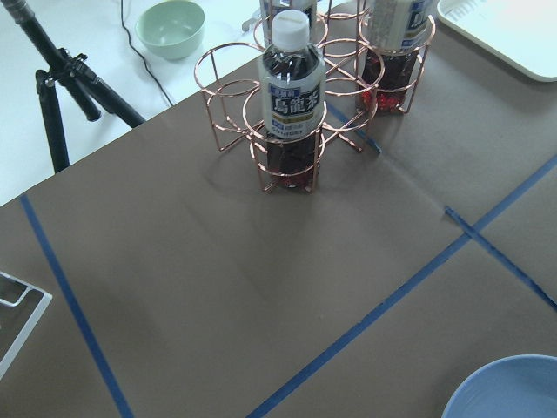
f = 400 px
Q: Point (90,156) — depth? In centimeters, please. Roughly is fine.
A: 55 cm
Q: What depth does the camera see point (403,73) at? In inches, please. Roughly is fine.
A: 19 in
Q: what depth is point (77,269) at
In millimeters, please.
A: 471 mm
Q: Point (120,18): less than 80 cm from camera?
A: no
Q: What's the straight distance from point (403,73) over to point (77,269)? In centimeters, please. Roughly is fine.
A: 45 cm
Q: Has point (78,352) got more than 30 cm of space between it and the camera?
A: yes
